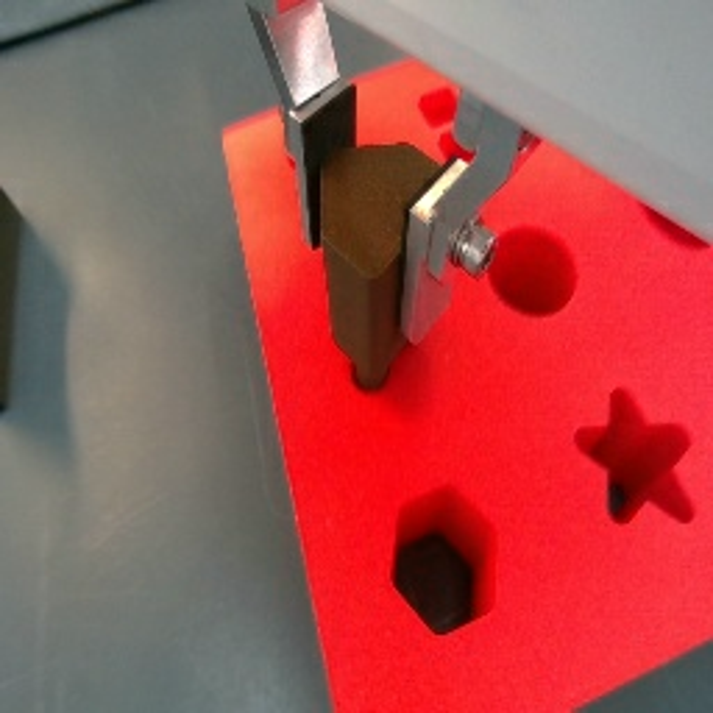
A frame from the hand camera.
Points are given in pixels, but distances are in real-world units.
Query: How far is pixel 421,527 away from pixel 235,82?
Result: 287 mm
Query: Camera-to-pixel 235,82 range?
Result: 329 mm
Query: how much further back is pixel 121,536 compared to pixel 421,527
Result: 32 mm
